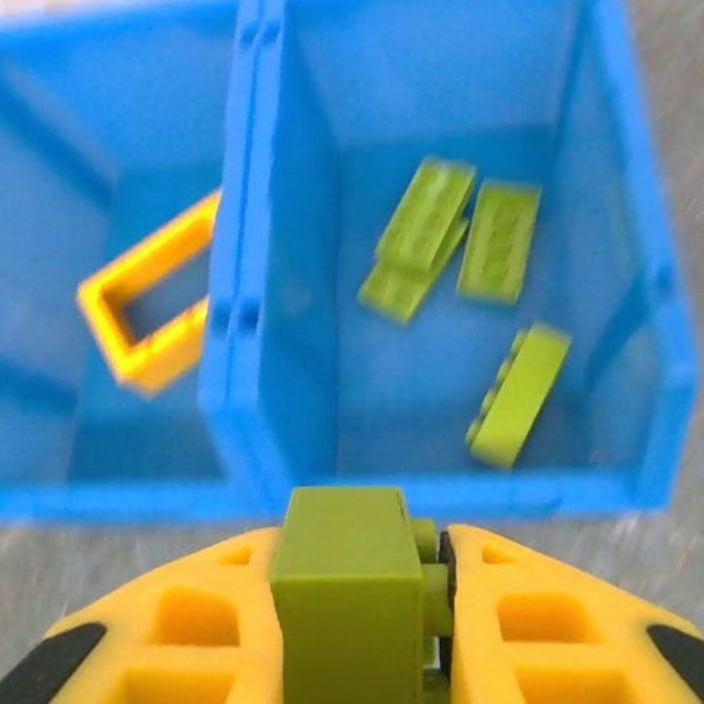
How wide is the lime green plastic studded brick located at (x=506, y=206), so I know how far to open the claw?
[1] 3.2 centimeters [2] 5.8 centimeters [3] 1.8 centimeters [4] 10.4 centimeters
1
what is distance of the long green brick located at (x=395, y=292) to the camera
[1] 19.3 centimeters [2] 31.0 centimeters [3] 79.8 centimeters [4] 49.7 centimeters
2
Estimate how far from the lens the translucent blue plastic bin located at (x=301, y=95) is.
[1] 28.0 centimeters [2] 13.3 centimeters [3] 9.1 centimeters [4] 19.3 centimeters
1
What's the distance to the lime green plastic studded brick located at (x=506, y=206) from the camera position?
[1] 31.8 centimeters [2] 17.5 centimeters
1
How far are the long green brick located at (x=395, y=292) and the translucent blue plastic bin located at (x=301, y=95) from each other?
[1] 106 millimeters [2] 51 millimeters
1
